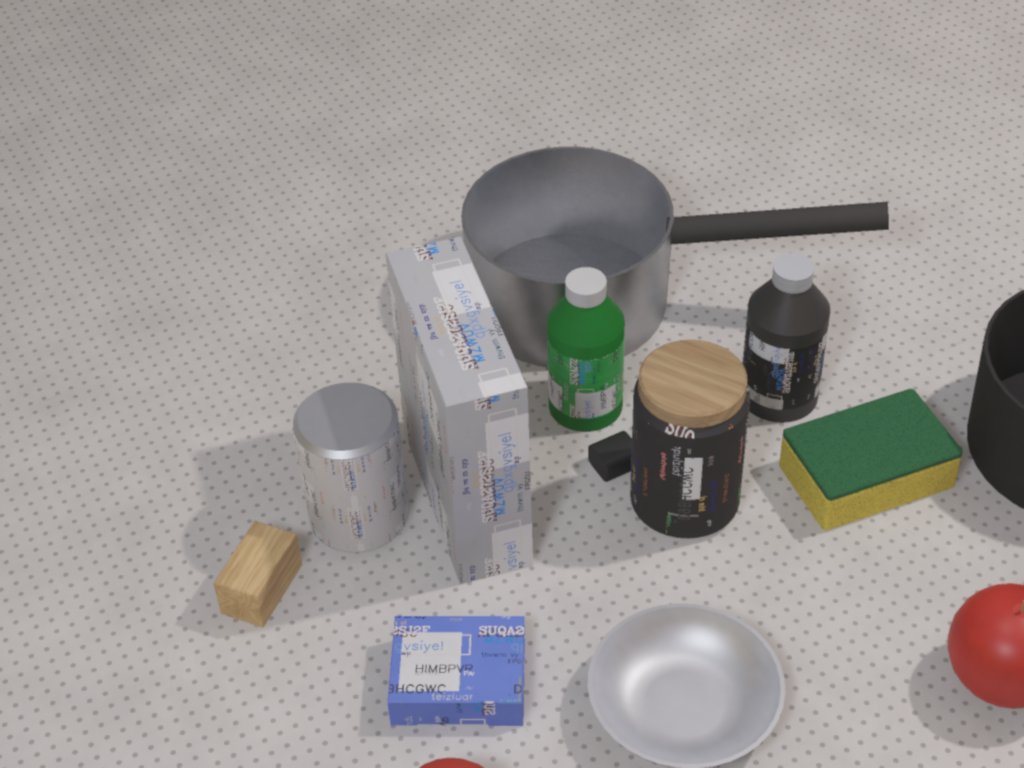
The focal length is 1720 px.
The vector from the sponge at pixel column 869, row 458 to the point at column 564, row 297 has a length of 25 cm.
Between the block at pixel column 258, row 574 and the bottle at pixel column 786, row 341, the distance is 42 cm.
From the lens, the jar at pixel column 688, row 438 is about 118 cm away.
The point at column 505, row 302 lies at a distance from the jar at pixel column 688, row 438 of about 24 cm.
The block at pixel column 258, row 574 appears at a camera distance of 120 cm.
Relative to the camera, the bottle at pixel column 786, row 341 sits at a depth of 128 cm.
